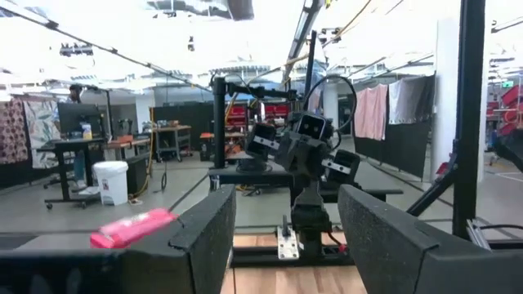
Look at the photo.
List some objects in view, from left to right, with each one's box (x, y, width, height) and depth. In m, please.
- patterned cloth: [0, 99, 29, 65], 4.696 m
- patterned cloth: [24, 100, 36, 69], 4.957 m
- standing desk: [37, 138, 68, 71], 3.601 m
- computer monitor: [57, 103, 47, 35], 3.636 m
- white bucket: [93, 161, 35, 45], 3.635 m
- pink towel: [355, 84, 33, 56], 5.667 m
- gray towel: [389, 75, 46, 50], 4.139 m

